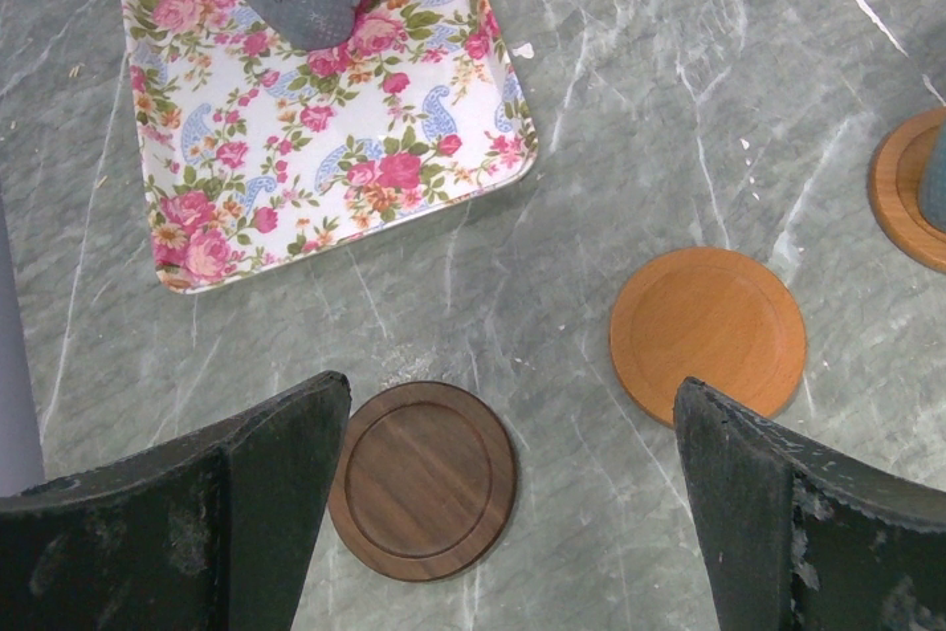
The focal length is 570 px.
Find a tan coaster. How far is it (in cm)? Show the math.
Location: (706, 316)
Edge pixels: (611, 344), (803, 324)
Size in pixels = sqrt((803 - 611)^2 + (344 - 324)^2) = 193 px
Real size ≈ 8.9 cm
Distance from the camera = focal length * real size / size in pixels = 570 * 8.9 / 193 = 26.3 cm
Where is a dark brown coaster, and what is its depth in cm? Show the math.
Location: (425, 479)
Edge pixels: (401, 579), (449, 386)
Size in pixels = sqrt((449 - 401)^2 + (579 - 386)^2) = 199 px
Real size ≈ 8.8 cm
Distance from the camera = focal length * real size / size in pixels = 570 * 8.8 / 199 = 25.2 cm
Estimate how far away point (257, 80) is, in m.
0.341
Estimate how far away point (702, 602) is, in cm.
24.4
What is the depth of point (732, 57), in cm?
31.5
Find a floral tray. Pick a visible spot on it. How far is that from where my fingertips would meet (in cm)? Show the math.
Where the fingertips would meet: pixel (507, 383), depth ≈ 14.9 cm
Floral tray: pixel (315, 146), depth ≈ 32.4 cm
Ahead = object depth - fingertip depth = 32.4 - 14.9 = 17.5 cm
Right of the fingertips ≈ -11.6 cm
Down from the fingertips ≈ -11.4 cm
Distance = sqrt(ahead^2 + right^2 + down^2) = sqrt(17.5^2 + (-11.6)^2 + (-11.4)^2) = 23.9 cm
